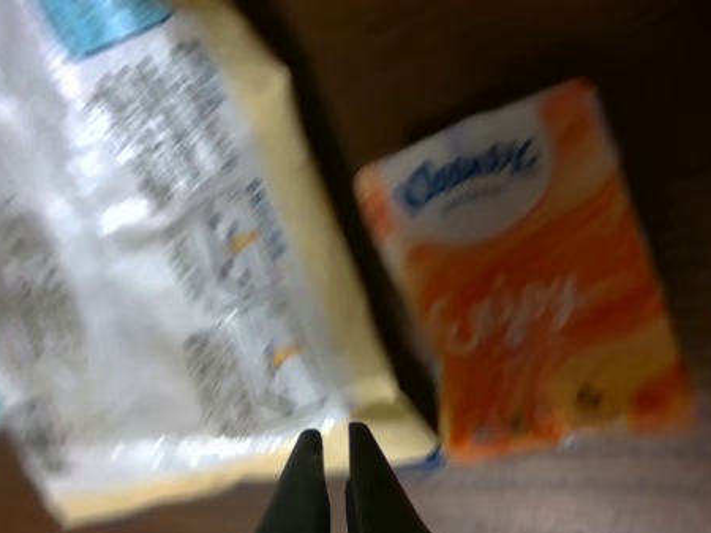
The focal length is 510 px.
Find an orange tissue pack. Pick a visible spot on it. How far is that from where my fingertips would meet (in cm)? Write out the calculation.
Where the fingertips would meet: at (318, 471), depth ≈ 9.5 cm
Orange tissue pack: at (498, 212), depth ≈ 10.1 cm
Ahead = object depth - fingertip depth = 10.1 - 9.5 = 0.6 cm
Right of the fingertips ≈ 3.5 cm
Down from the fingertips ≈ -4.9 cm
Distance = √(ahead² + right² + down²) = √(0.6² + 3.5² + (-4.9)²) = 6.1 cm
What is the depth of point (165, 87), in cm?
12.1
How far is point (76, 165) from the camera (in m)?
0.130
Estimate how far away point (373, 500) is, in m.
0.067
